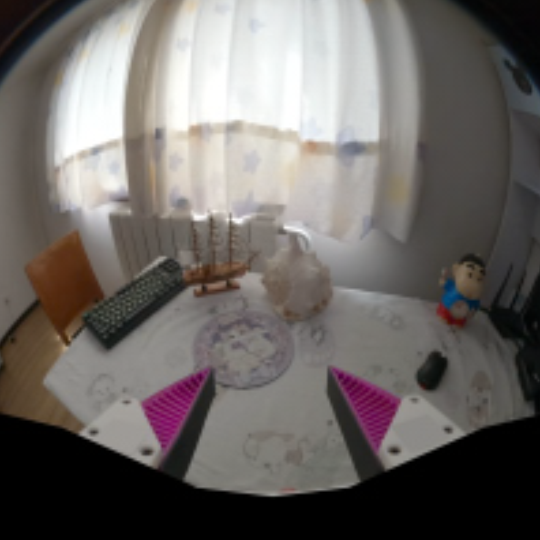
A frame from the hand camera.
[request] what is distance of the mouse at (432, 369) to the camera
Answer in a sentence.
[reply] The distance from the camera to the mouse at (432, 369) comes out to 41.0 cm.
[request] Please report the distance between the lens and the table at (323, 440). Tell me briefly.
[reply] The depth of the table at (323, 440) is 32.4 cm.
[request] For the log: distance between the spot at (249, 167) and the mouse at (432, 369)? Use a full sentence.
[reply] The direct distance between the spot at (249, 167) and the mouse at (432, 369) works out to 80.8 cm.
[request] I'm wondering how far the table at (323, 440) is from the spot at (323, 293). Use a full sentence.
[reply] As the crow flies, the spot at (323, 293) to the table at (323, 440) is 38.0 cm.
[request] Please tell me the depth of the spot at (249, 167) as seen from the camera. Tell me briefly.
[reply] The scene depth at the spot at (249, 167) is 77.1 cm.
